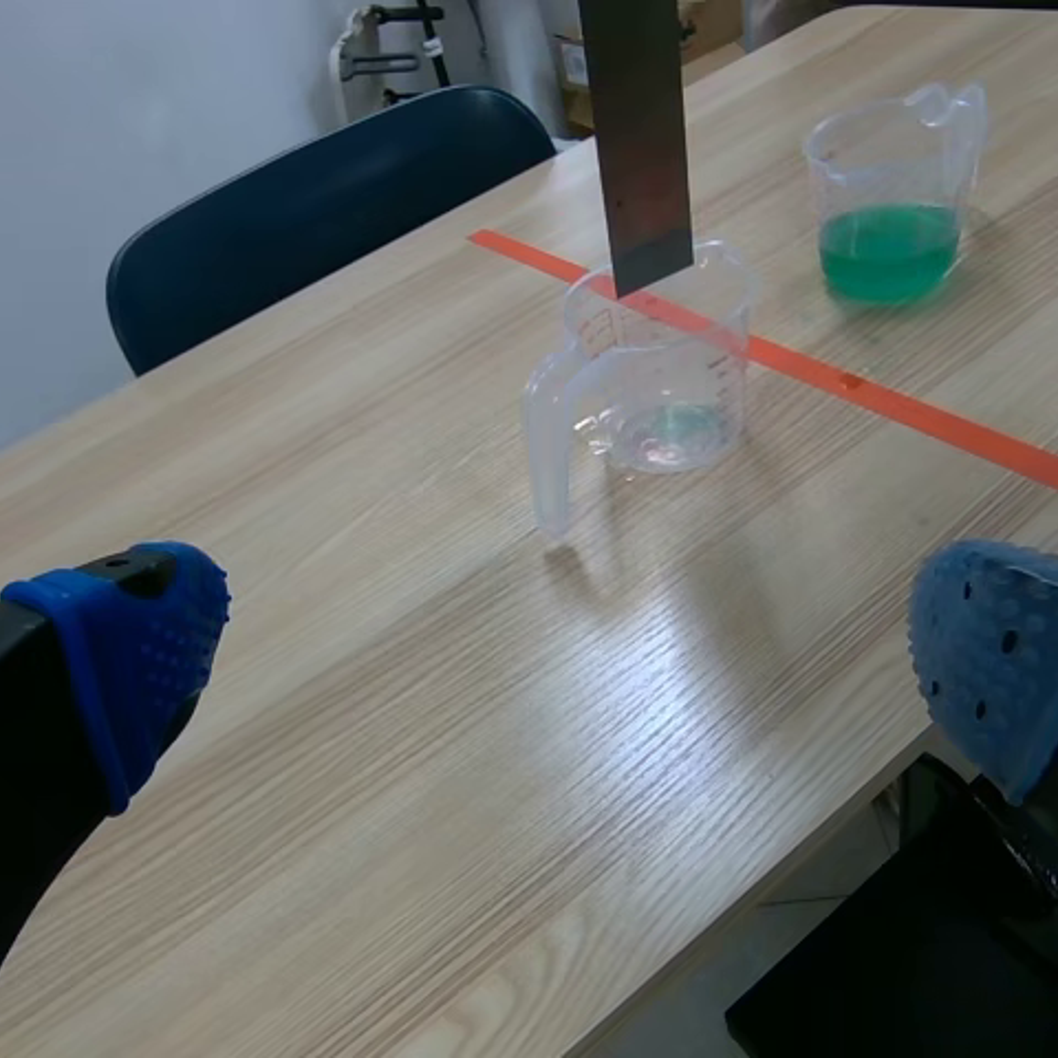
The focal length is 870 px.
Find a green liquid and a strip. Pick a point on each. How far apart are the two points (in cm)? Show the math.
Green liquid: pixel (887, 254), depth ≈ 48.3 cm
Strip: pixel (986, 441), depth ≈ 40.5 cm
Difference across the image ≈ 11.5 cm
Depth difference = 48.3 − 40.5 = 7.8 cm
Total distance = √(difference across the image² + depth difference²) = √(11.5² + 7.8²) = 13.9 cm
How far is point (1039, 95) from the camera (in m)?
0.64
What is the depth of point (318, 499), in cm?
50.7
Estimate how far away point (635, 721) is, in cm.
34.6
